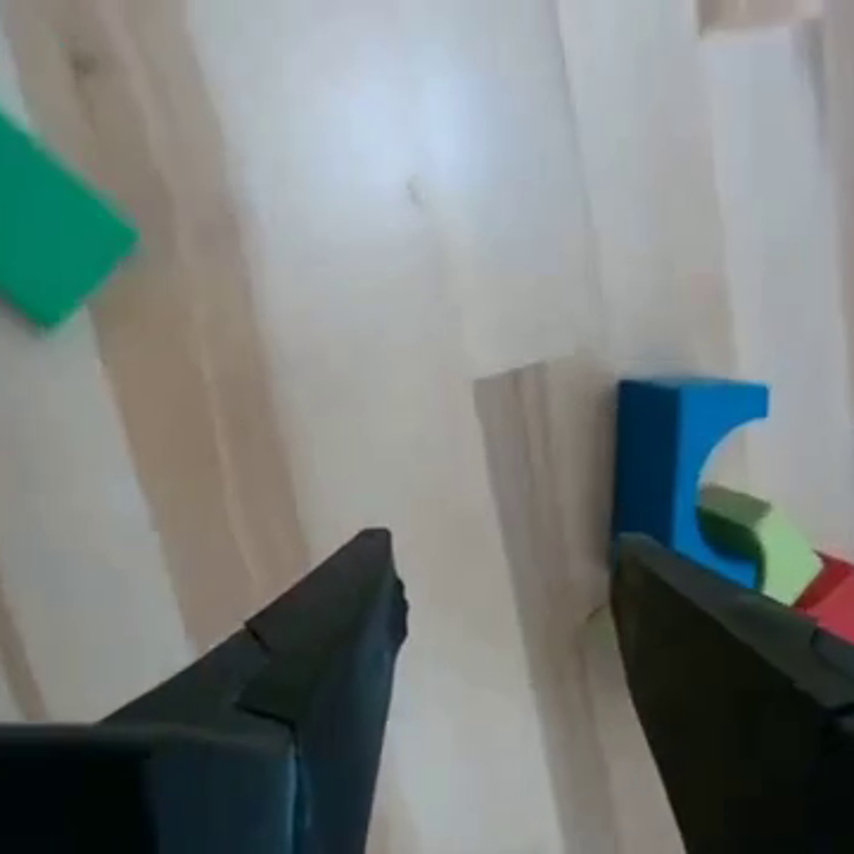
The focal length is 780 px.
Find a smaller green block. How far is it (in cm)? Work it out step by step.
Pixel: (748, 532)
Edge pixels: (738, 557), (779, 511)
Span in the image = sqrt((779 - 738)^2 + (557 - 511)^2) = 62 px
True span: about 1.8 cm
Depth = focal length * true span / span in the image = 780 * 1.8 / 62 = 22.6 cm
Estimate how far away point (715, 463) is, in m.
0.248
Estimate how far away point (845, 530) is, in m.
0.271
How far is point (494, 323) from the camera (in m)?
0.215
